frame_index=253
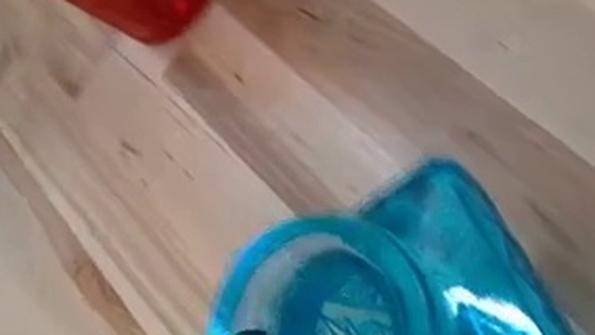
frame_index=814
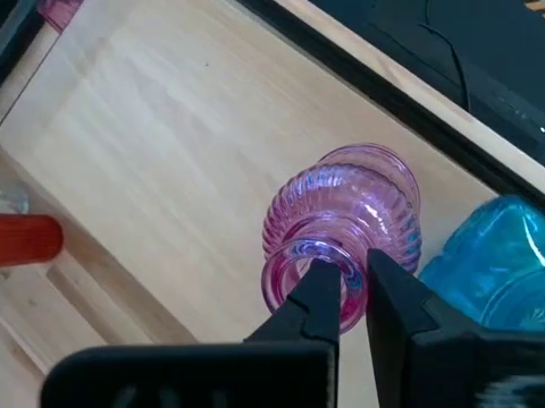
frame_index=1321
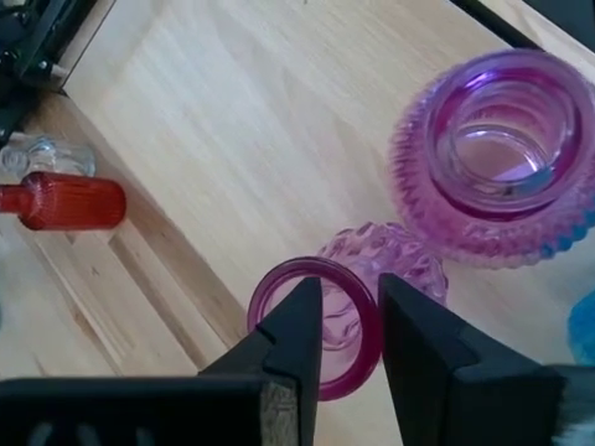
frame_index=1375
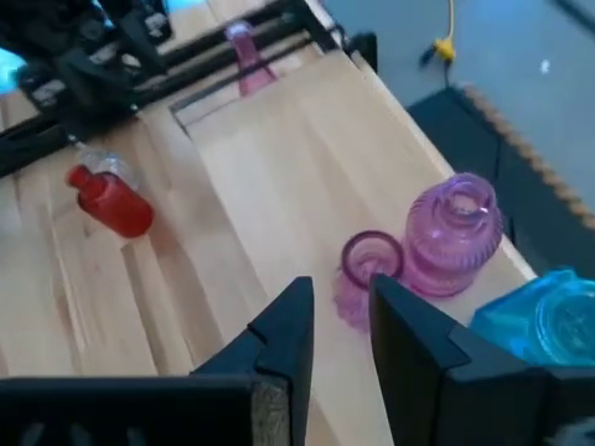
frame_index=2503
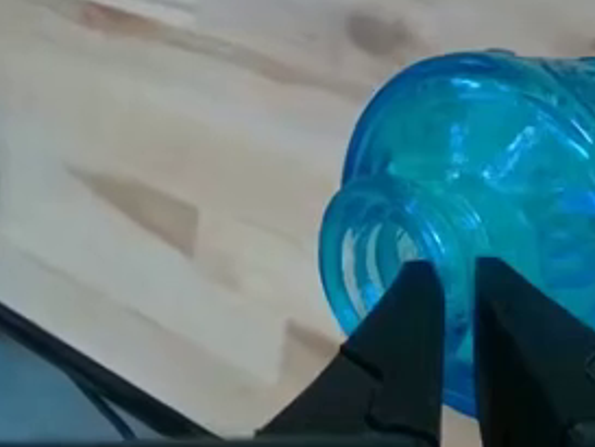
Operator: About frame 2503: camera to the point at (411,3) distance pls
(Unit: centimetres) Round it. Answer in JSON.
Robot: {"estimate_cm": 30}
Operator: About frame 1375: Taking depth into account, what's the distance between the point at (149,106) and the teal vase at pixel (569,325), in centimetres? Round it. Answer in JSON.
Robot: {"estimate_cm": 64}
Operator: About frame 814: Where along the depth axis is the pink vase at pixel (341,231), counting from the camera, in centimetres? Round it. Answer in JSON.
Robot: {"estimate_cm": 11}
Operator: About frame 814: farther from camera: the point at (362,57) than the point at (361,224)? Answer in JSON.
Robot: {"estimate": true}
